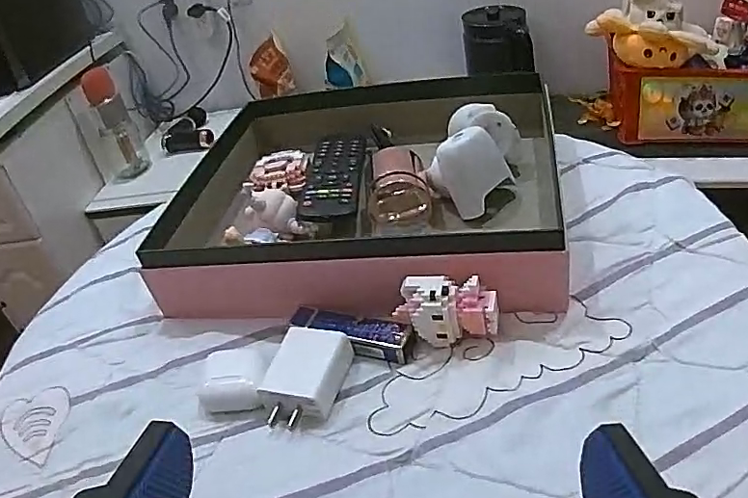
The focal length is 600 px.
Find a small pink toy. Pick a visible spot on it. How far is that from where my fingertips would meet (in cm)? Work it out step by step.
Where the fingertips would meet: at (387, 440), depth ≈ 12.9 cm
Small pink toy: at (444, 309), depth ≈ 32.2 cm
Forward = object depth - fingertip depth = 32.2 - 12.9 = 19.3 cm
Right of the fingertips ≈ 3.2 cm
Down from the fingertips ≈ -1.9 cm
Straight-line distance = √(forward² + right² + down²) = √(19.3² + 3.2² + (-1.9)²) = 19.7 cm
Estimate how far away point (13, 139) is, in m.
0.991
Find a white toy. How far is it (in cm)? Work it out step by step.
Location: (467, 167)
Opposite edges: (443, 142), (489, 191)
Size in the image = √((489 - 443)² + (191 - 142)²) = 67 px
Actual size ≈ 4.7 cm
Depth = focal length · actual size / size in the image = 600 · 4.7 / 67 = 42.1 cm
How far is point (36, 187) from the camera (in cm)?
105.0
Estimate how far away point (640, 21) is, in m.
0.899
